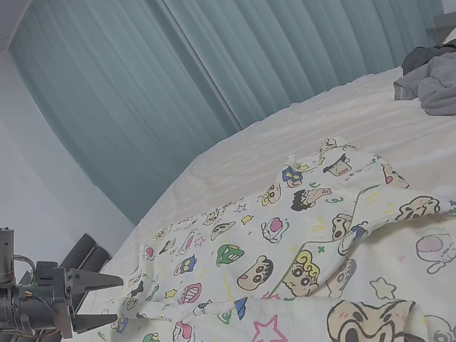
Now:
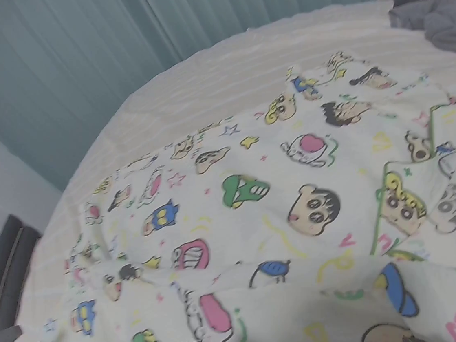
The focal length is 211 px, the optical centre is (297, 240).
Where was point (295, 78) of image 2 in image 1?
[286, 168]
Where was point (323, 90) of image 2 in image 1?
[306, 176]
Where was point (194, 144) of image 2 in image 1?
[218, 216]
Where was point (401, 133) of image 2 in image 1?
[333, 216]
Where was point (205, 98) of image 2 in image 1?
[239, 175]
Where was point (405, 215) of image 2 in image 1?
[304, 282]
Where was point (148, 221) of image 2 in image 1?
[179, 266]
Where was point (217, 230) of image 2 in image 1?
[208, 278]
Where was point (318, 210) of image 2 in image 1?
[260, 274]
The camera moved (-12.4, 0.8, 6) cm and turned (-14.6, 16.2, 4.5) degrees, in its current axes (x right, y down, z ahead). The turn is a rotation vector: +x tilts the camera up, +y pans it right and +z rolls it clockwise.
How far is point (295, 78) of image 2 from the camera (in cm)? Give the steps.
Match in image 1: (286, 168)
Lens distortion: too large to triangulate
Depth by eye ≈ 23.8 cm
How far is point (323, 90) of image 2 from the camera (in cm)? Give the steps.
Match in image 1: (306, 176)
Lens distortion: too large to triangulate
Depth by eye ≈ 23.3 cm
